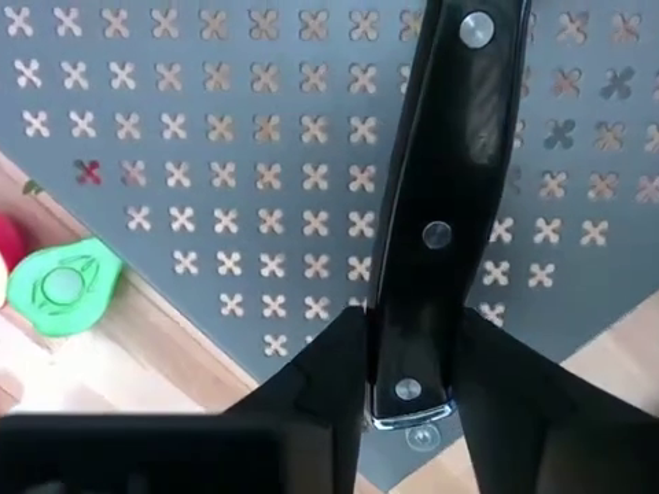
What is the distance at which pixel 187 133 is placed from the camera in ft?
0.358

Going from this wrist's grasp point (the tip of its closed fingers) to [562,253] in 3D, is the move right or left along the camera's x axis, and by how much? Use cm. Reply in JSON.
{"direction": "right", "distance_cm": 3.5}

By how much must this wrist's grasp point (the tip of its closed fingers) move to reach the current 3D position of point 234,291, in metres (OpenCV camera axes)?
(-0.044, -0.007, 0.011)

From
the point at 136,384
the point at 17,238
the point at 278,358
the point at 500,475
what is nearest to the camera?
the point at 500,475

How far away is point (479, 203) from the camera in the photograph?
0.271ft

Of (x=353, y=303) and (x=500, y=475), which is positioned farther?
(x=353, y=303)

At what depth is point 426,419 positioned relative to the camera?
100 mm

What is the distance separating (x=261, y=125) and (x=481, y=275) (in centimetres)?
6.3

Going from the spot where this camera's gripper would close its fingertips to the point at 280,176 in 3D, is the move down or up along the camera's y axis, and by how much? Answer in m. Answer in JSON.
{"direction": "up", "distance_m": 0.036}

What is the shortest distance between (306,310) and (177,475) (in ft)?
0.267

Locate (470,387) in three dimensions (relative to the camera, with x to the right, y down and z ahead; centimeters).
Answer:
(2.7, 2.7, 8.4)

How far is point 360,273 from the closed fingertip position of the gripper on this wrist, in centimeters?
1.7

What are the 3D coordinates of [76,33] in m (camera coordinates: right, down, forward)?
(-0.058, -0.049, 0.107)

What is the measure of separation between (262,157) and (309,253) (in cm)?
2.6

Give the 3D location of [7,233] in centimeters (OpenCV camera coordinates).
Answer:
(-17.7, -0.7, 26.1)

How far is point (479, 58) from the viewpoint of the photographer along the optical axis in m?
0.074

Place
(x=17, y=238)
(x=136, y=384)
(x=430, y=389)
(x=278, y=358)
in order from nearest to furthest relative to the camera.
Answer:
(x=430, y=389)
(x=278, y=358)
(x=17, y=238)
(x=136, y=384)

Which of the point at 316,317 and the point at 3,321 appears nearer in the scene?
the point at 316,317

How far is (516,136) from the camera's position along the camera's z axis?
0.093 meters

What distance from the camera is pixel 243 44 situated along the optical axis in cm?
10.2

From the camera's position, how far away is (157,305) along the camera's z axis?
10.98 inches

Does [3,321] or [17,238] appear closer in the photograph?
[17,238]

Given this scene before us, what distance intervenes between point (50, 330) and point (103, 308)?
0.029m

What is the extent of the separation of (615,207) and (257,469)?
98 millimetres

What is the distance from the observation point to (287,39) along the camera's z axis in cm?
10.0

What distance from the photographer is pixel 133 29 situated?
0.343 feet

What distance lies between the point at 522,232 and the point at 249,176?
6.6 centimetres
